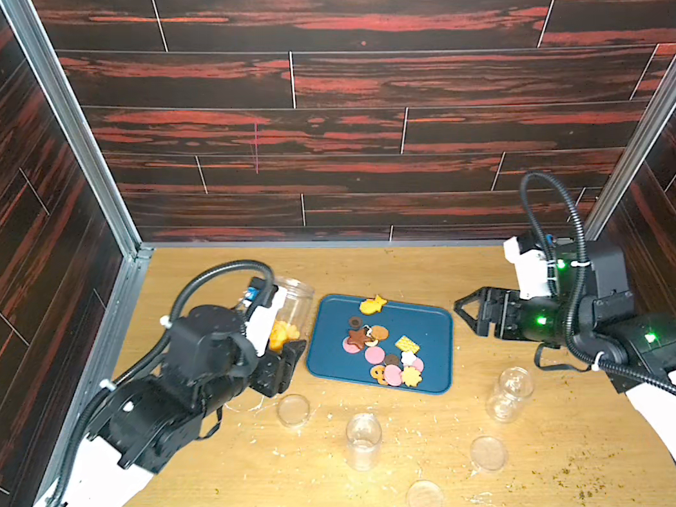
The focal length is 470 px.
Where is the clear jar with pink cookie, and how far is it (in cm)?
(515, 381), 86.0 cm
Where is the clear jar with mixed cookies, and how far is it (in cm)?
(364, 439), 90.5 cm
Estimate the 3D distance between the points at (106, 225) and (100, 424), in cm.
82.3
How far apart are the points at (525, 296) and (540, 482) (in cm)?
43.1
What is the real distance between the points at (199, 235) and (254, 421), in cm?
54.9
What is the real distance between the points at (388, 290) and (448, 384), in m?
0.269
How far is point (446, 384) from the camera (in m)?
0.963
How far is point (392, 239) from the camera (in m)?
1.248
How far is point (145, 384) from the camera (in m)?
0.489
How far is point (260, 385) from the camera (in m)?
0.607
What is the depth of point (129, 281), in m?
1.185
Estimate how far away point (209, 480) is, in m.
0.857
